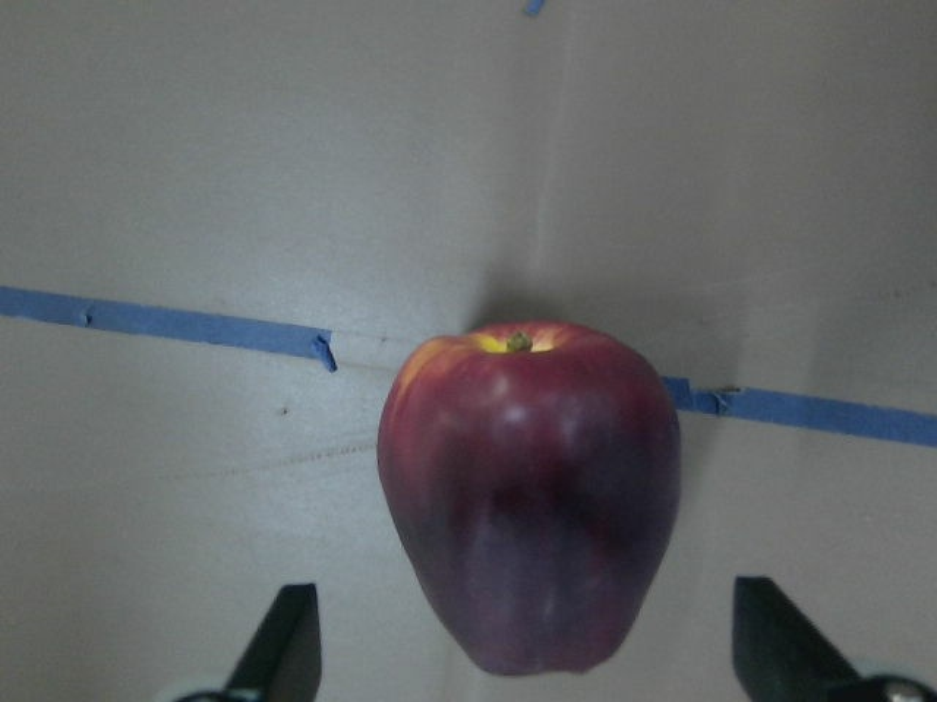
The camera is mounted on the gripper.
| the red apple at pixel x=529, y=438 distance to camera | 144 millimeters |
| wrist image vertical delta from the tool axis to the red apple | 42 millimeters up |
